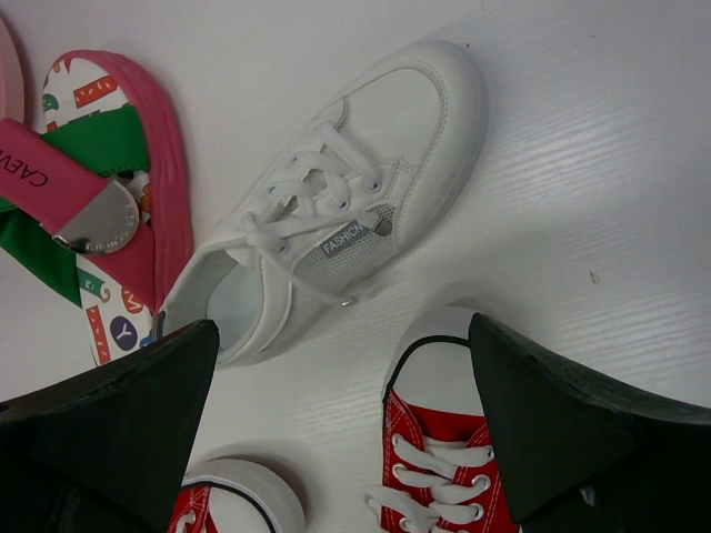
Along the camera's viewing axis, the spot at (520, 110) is 0.243 m out.
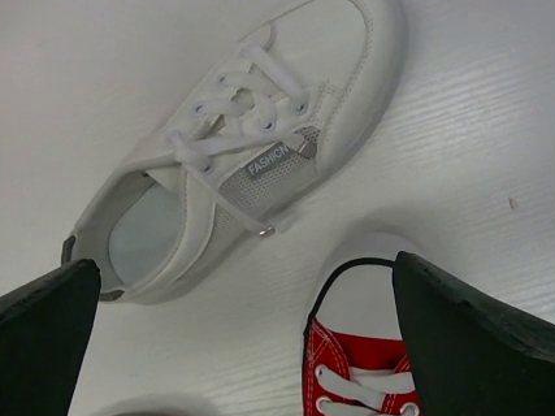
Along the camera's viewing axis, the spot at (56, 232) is 0.365 m out.
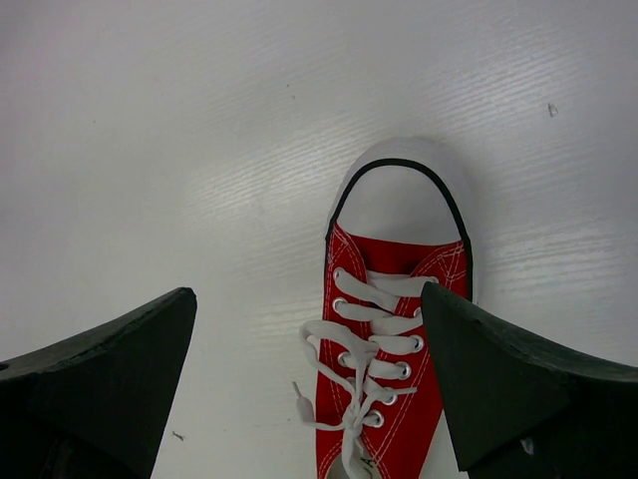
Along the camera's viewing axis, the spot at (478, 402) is 0.096 m out.
